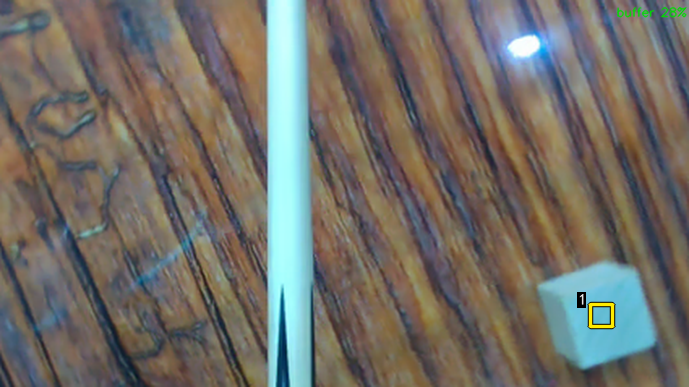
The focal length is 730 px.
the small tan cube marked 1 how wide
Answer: Looks like 4.0 centimetres.
